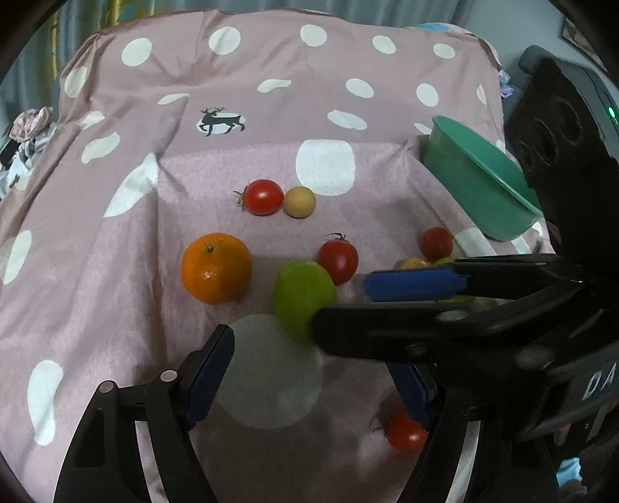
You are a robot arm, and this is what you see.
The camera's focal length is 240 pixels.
Looking at the surface at <339, 387> and the surface at <370, 146>, what sits nearer the lens is the surface at <339, 387>.
Checking the surface at <399, 340> against the surface at <382, 80>, the farther from the camera turns out to be the surface at <382, 80>.
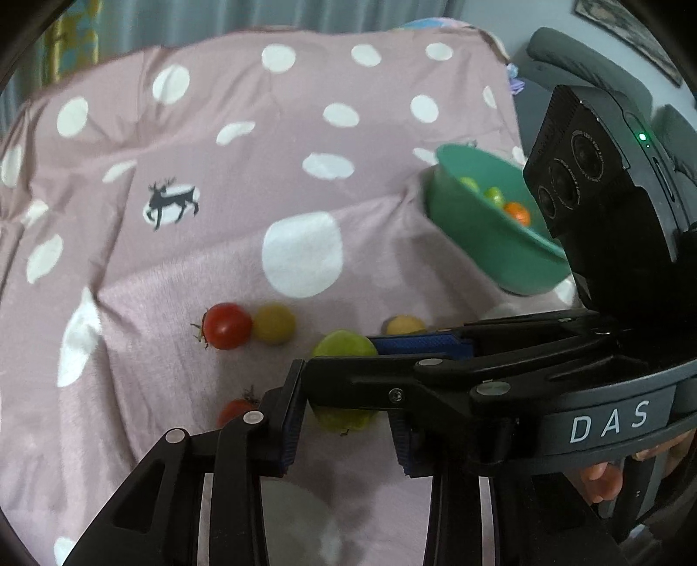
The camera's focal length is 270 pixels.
Looking at the surface at <345, 334> and the surface at <201, 331>, what sits nearer the lens is the surface at <345, 334>.
Checking the surface at <175, 122> against the surface at <361, 288>, the farther from the camera turns out to be the surface at <175, 122>.
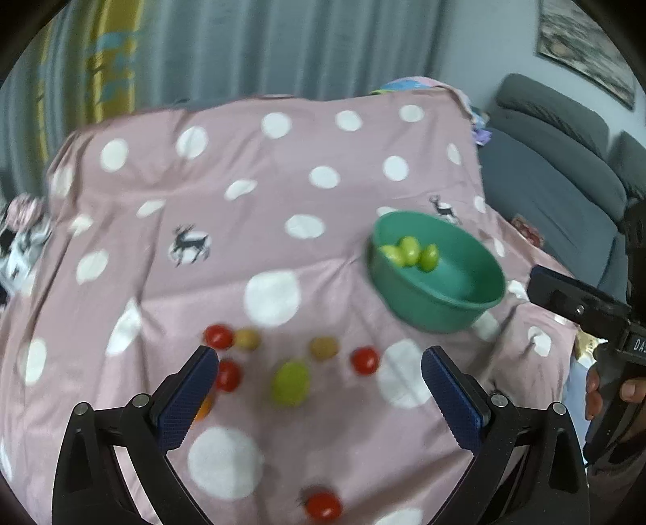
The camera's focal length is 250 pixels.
Looking at the surface at <496, 116> and the surface at <447, 150>, what sits nearer the lens is the surface at <447, 150>.
Checking the surface at <235, 196> against the surface at <459, 134>, the farther from the camera turns out to be the surface at <459, 134>.
